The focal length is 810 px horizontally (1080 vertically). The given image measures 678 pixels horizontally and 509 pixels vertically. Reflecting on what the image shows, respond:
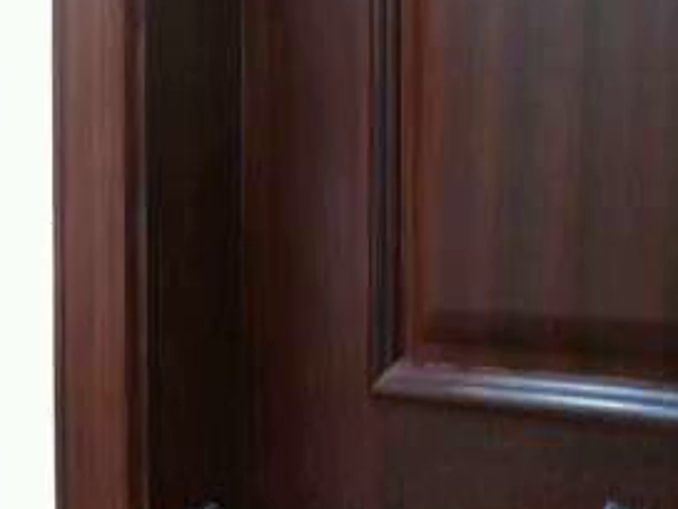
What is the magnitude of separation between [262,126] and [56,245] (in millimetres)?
163

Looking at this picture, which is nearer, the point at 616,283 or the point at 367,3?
the point at 616,283

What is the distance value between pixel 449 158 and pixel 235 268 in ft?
0.606

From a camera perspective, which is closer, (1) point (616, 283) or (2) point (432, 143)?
(1) point (616, 283)

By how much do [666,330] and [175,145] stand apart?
34.0 cm

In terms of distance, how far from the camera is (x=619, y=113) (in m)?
0.475

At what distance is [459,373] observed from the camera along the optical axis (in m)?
0.536

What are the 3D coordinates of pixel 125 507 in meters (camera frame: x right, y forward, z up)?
(-0.142, 0.550, -0.127)

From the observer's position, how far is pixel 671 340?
0.459m

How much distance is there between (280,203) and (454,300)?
0.152 m

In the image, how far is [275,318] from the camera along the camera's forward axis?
2.027 feet

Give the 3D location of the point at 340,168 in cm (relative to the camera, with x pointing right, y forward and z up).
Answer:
(0.2, 58.6, 4.6)

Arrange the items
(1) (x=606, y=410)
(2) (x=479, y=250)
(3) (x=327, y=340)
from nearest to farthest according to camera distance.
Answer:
(1) (x=606, y=410), (2) (x=479, y=250), (3) (x=327, y=340)

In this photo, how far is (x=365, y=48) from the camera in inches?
22.58

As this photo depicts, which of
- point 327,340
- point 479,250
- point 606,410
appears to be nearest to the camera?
point 606,410

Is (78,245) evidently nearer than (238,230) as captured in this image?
Yes

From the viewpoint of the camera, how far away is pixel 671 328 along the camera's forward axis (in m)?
0.459

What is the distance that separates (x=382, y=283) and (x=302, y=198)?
81 mm

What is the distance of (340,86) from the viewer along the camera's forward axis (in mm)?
586

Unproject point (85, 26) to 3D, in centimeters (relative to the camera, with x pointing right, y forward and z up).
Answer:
(-17.2, 56.3, 11.7)

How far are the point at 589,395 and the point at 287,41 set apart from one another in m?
0.292

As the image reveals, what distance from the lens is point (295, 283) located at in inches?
23.91

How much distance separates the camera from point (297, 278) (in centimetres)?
60.6
